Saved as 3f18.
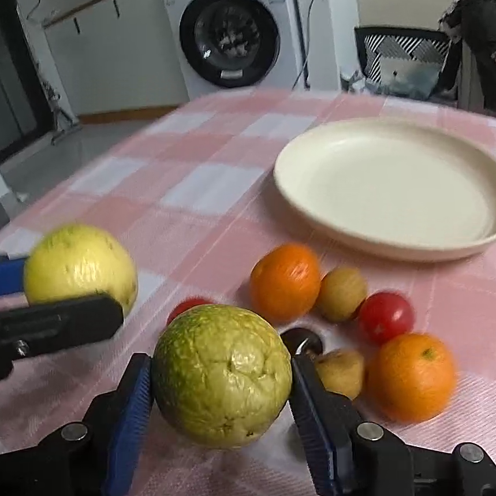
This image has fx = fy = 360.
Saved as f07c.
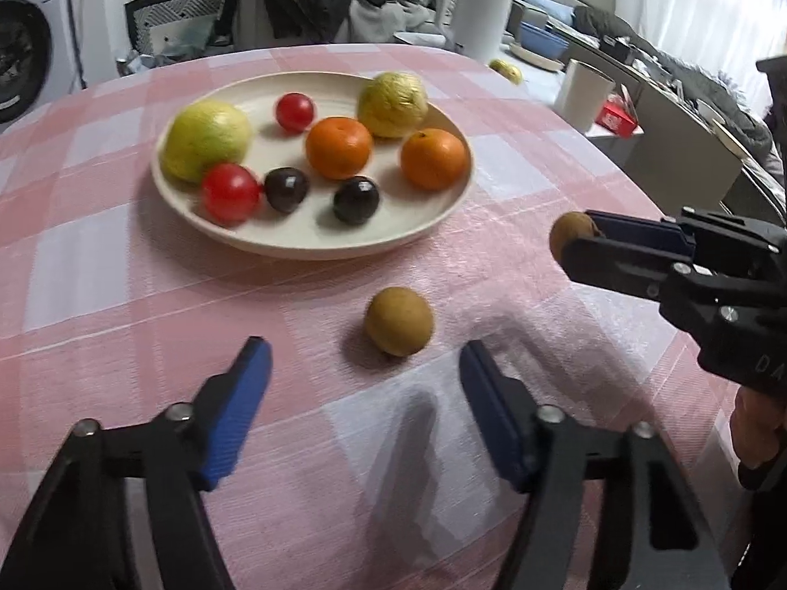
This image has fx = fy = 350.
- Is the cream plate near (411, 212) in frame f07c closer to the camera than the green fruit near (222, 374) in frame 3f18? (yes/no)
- No
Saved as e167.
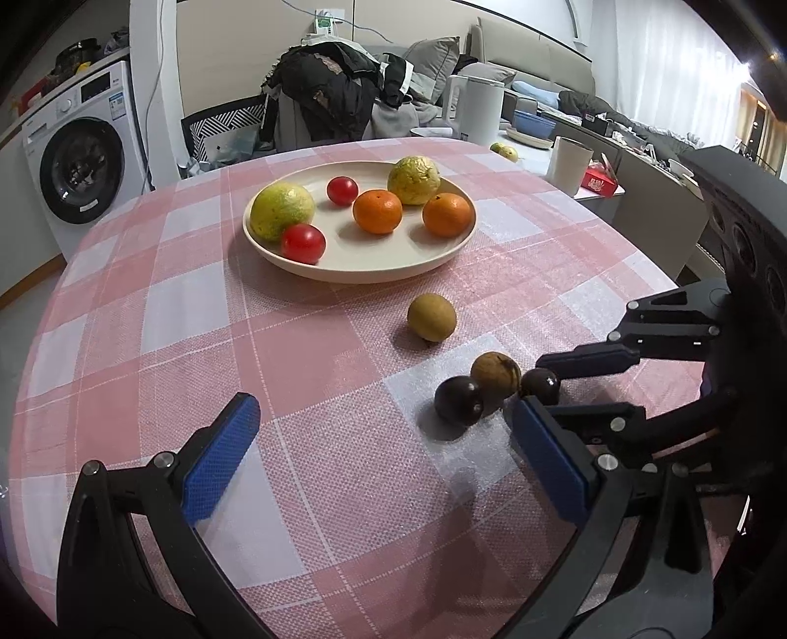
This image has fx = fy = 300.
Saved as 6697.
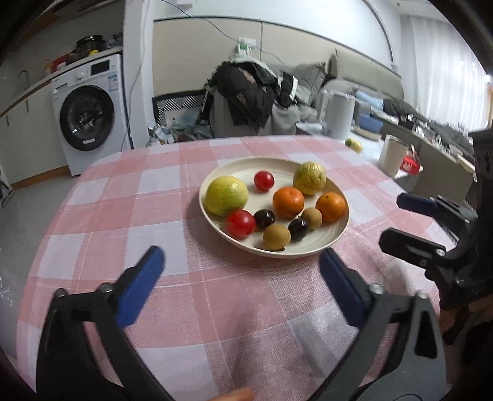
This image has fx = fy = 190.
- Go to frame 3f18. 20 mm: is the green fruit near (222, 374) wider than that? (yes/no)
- Yes
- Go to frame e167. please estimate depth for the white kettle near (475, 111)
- Approximately 719 mm
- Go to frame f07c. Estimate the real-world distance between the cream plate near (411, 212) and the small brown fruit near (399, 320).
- Approximately 85 mm
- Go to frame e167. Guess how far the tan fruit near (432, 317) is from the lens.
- Approximately 162 mm
